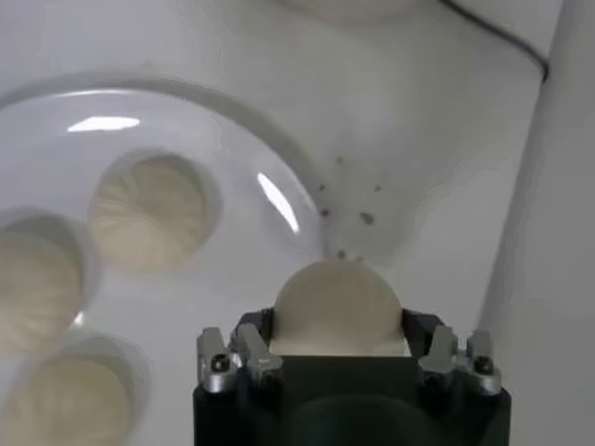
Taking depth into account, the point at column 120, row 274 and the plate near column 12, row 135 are 4.6 inches apart.
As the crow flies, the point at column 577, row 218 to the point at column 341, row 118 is 9.0 inches.
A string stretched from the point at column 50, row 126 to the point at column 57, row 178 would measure 1.4 inches.
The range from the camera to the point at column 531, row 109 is 16.3 inches.
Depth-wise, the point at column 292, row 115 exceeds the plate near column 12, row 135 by 2.8 inches.
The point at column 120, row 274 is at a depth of 12.1 inches.
